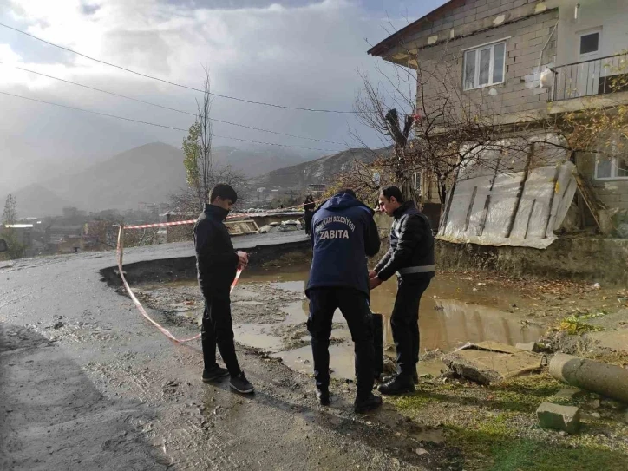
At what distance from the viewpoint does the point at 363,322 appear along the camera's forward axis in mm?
3221

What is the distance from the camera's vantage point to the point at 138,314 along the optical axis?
6714 mm

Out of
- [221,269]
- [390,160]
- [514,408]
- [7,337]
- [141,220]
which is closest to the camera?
[514,408]

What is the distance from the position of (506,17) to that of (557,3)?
4.93 feet

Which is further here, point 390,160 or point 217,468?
point 390,160

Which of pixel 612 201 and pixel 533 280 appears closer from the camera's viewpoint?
pixel 533 280

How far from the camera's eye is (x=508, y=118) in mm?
13486

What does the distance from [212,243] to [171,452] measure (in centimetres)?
163

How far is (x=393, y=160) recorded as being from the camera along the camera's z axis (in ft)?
45.3

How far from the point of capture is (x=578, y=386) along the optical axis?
3.31m

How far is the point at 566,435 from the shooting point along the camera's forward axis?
269 cm

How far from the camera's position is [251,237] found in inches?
672

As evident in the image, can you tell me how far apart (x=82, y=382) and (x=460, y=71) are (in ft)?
47.7

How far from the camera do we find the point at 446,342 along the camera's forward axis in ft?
20.9

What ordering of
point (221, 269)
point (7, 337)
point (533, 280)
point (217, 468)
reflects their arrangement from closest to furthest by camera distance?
1. point (217, 468)
2. point (221, 269)
3. point (7, 337)
4. point (533, 280)

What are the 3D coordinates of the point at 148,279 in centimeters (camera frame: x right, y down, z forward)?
(-412, 110, 1076)

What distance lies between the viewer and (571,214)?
34.9ft

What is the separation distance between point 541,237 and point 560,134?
10.3 feet

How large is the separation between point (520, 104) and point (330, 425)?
43.2 ft

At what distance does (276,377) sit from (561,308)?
603cm

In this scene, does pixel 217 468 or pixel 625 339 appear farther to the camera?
pixel 625 339

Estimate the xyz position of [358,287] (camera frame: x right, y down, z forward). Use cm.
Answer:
(33, 39, 321)

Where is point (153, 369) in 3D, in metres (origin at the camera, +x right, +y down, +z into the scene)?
(-1.64, 1.36, 4.39)
